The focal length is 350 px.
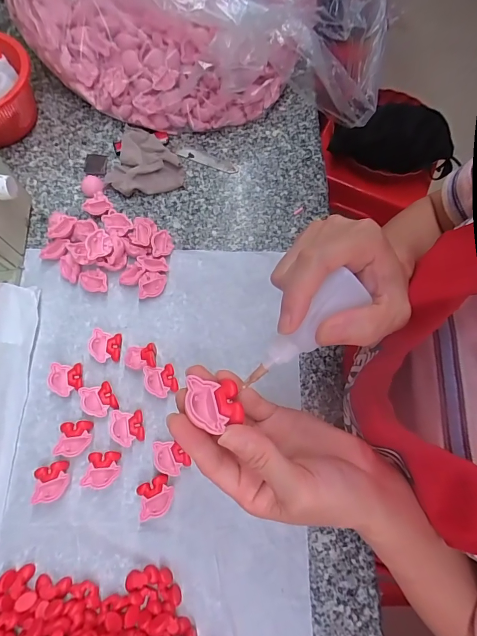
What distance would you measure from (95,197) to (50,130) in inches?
6.05

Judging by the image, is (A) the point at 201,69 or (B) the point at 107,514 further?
(A) the point at 201,69

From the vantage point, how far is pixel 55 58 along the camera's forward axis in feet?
1.478

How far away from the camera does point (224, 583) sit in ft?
1.078

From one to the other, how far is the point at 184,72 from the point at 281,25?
0.137m

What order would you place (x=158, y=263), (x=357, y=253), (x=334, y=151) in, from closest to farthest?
(x=357, y=253), (x=158, y=263), (x=334, y=151)

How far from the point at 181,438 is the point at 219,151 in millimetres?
427

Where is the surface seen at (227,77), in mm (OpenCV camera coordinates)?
(-14, -311, 453)

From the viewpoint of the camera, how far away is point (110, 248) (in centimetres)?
41.0

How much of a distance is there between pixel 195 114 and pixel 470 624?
1.974ft

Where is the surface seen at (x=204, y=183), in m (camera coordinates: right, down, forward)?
(-0.046, -0.183, 0.480)

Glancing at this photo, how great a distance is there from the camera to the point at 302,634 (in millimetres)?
320

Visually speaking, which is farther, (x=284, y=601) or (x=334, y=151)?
(x=334, y=151)

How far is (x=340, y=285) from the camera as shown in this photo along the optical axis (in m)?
0.192

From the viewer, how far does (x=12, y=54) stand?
46.0cm

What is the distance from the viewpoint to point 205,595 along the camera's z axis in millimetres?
330

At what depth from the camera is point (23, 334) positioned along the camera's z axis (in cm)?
39.4

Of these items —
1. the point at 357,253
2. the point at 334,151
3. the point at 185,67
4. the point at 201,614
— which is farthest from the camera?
the point at 334,151

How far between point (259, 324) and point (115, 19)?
1.443 feet

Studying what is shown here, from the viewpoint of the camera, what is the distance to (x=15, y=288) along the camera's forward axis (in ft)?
1.318

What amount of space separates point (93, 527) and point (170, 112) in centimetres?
51.0

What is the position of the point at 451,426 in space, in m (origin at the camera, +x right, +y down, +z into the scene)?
(0.134, 0.068, 0.222)

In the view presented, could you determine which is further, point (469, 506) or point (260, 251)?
point (260, 251)
